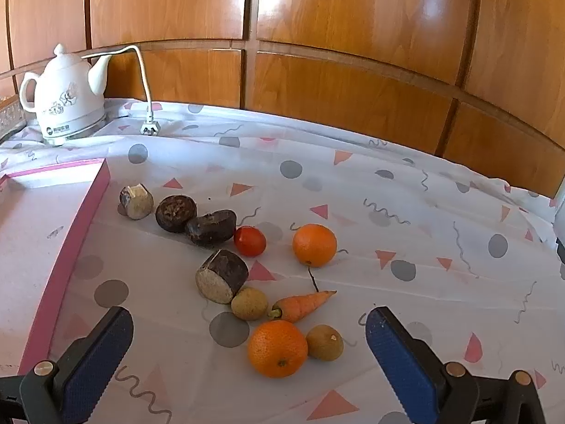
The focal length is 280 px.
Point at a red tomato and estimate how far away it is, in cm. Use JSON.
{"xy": [249, 241], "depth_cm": 25.7}
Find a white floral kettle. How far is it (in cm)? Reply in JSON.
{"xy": [64, 101], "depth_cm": 40.9}
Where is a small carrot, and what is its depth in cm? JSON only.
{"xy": [303, 301], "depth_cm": 21.4}
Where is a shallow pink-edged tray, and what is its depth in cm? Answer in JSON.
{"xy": [78, 220], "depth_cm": 24.5}
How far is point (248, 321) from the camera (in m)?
0.213
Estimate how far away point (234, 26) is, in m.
0.412
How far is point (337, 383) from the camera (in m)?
0.172
